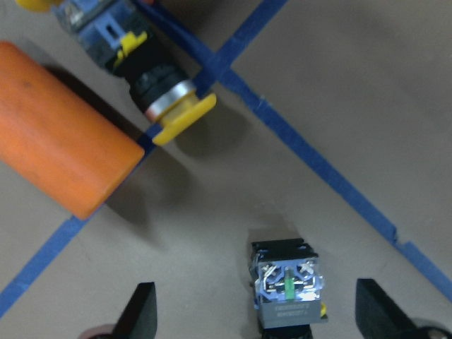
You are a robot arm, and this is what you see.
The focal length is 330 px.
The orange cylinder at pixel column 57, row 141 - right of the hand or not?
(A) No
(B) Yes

A

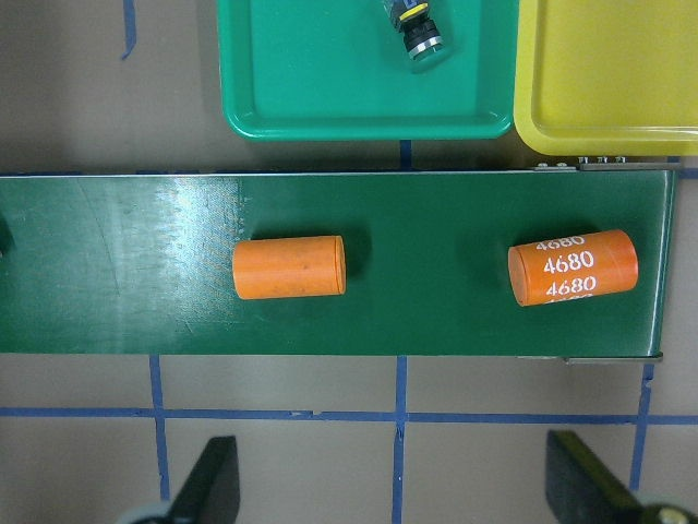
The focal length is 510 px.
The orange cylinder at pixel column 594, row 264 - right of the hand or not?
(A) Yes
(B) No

A

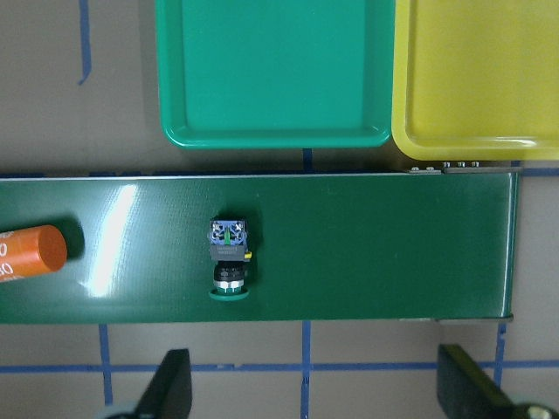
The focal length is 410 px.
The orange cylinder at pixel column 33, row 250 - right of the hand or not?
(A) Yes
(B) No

B

